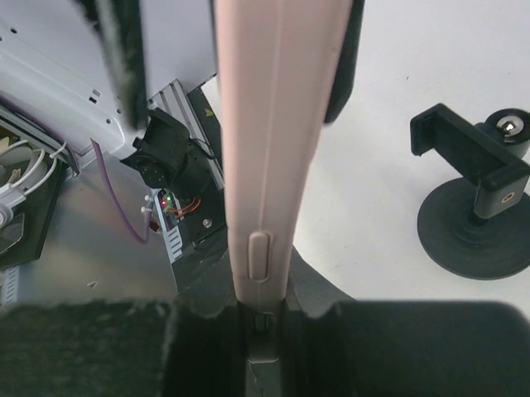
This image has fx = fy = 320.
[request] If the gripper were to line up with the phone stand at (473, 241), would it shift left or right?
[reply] For alignment with the phone stand at (473, 241), the direction of travel is right.
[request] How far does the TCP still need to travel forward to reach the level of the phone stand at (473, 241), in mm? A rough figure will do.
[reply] In the gripper's forward direction, the gap from the tips to the phone stand at (473, 241) measures 92 mm.
